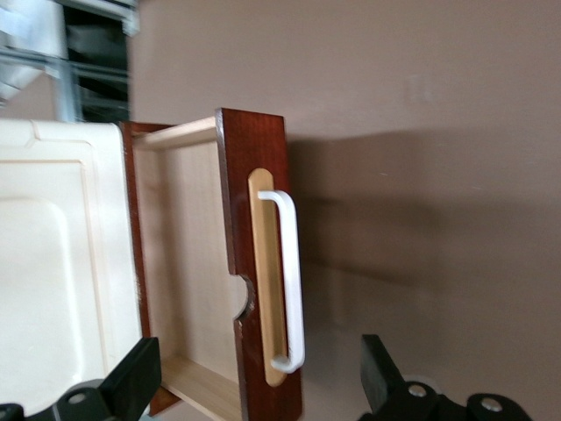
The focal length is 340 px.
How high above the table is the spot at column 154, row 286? 17.8 cm
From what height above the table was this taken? 35.5 cm
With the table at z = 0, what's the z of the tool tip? 25.3 cm
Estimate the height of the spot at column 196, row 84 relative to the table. 0.0 cm
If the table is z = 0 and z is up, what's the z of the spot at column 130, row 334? 21.4 cm
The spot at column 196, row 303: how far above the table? 14.3 cm
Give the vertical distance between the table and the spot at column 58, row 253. 27.3 cm
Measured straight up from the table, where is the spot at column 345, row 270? 0.0 cm
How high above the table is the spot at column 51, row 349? 28.9 cm
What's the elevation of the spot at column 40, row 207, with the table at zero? 28.2 cm
